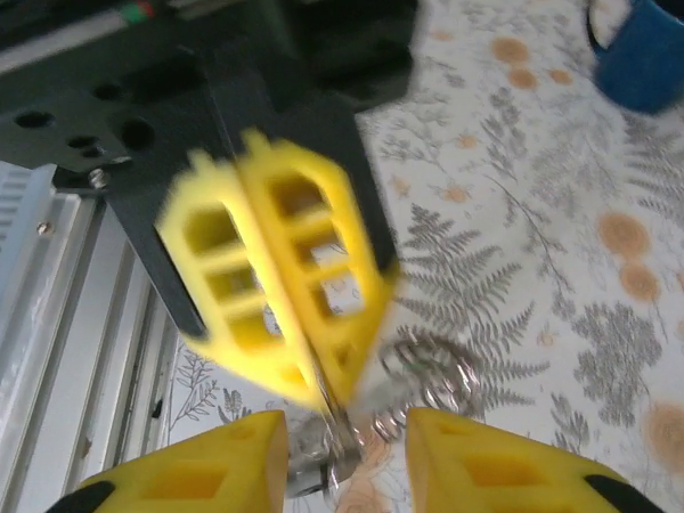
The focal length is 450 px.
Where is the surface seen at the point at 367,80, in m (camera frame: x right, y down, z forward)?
(0.007, -0.050, 0.126)

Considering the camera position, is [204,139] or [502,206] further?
[502,206]

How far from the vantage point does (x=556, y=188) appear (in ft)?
1.170

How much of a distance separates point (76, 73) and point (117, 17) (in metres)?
0.013

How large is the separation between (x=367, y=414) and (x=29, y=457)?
19.1 cm

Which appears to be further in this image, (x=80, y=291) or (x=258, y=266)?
(x=80, y=291)

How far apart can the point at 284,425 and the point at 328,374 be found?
17mm

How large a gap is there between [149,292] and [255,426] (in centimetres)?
24.4

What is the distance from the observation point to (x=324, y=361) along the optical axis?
3.92 inches

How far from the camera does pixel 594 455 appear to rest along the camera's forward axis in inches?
10.24

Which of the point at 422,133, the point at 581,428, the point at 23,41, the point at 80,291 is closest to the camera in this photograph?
the point at 23,41

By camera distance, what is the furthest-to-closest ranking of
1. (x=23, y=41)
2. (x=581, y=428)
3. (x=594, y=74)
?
(x=594, y=74), (x=581, y=428), (x=23, y=41)

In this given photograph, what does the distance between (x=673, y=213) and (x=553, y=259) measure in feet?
0.388

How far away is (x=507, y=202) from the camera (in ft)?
1.139

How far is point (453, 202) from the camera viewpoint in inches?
13.52

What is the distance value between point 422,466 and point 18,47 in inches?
4.23

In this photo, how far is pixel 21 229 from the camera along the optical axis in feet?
1.015

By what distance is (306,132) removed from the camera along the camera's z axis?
0.290 feet

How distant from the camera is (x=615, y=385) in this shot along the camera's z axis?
11.07 inches

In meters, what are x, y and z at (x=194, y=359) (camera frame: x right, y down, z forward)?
(-0.091, 0.064, 0.274)

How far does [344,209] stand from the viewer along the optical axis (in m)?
0.092

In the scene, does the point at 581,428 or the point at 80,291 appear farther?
the point at 80,291

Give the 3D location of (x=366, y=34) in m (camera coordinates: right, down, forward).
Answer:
(0.006, -0.053, 0.107)
